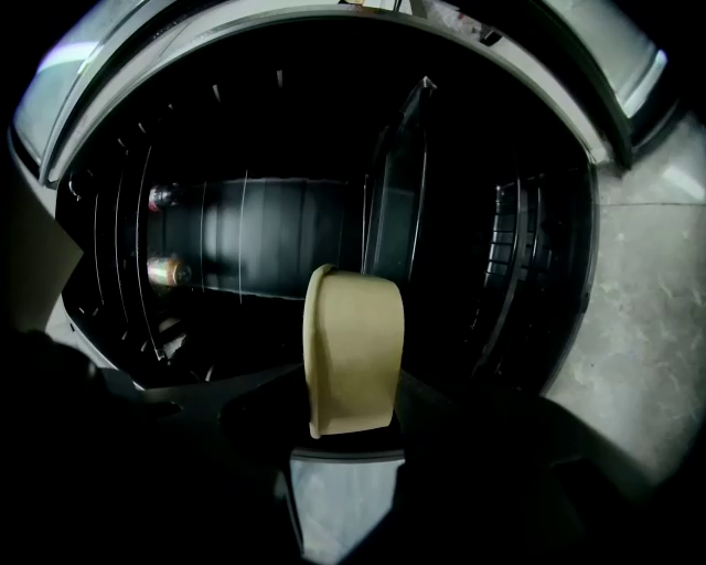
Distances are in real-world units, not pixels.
Please compute the straight-line distance between pixel 322,351 and pixel 211,226. Round it.
Approx. 46 centimeters
the depth at pixel 211,226? Round it.
Approx. 33 centimeters
How far off is pixel 287,206 from whoever took this picture? Round it.
Approx. 35 centimeters
Pixel 244,235: more than 55 centimeters from the lens or not?
No
If I'm looking through this camera, how far away is pixel 303,204? Round it.
Approx. 36 centimeters
